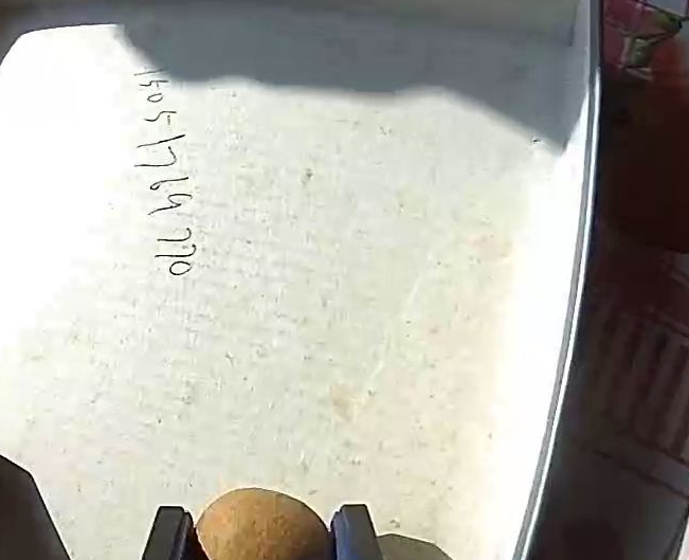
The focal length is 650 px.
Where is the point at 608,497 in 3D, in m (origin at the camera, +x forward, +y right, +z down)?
(0.127, 0.058, 0.045)

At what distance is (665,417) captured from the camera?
0.131 meters

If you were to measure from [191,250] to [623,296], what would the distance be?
10.2 cm

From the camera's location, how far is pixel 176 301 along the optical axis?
14.8 centimetres

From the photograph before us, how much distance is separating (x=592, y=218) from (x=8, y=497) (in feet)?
0.472

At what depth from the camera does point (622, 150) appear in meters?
0.152

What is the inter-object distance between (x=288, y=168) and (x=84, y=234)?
0.055 meters

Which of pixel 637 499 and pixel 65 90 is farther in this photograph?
pixel 65 90

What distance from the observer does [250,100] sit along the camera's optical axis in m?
0.163

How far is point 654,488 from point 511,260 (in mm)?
60

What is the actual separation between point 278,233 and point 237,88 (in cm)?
4.4

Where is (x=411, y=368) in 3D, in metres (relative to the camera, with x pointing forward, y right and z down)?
(0.137, 0.014, 0.019)

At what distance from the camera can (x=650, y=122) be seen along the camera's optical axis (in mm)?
153

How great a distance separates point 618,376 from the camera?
0.443 feet

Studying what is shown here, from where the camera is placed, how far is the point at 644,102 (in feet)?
0.510

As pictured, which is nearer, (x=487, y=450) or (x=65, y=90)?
(x=487, y=450)

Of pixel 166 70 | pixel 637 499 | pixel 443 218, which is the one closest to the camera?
pixel 637 499

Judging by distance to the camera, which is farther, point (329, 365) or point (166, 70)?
point (166, 70)

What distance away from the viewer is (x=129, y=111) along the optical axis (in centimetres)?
16.7

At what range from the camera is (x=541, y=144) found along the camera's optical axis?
0.492 feet

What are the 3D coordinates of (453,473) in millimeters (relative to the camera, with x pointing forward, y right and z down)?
(130, 23, 39)

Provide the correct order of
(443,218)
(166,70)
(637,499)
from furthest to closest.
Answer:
(166,70), (443,218), (637,499)

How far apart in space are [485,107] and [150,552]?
0.124 m
